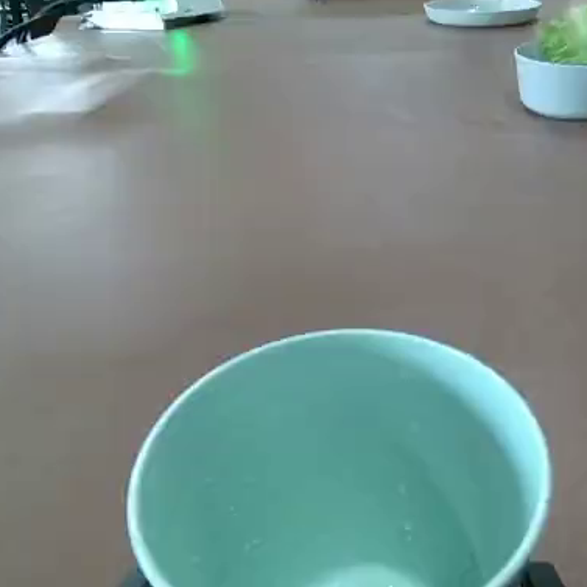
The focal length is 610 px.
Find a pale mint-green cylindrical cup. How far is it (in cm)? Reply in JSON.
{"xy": [340, 494], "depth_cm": 15.7}
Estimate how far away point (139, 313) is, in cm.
30.0
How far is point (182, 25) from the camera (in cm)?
101.5
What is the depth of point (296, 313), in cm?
29.6
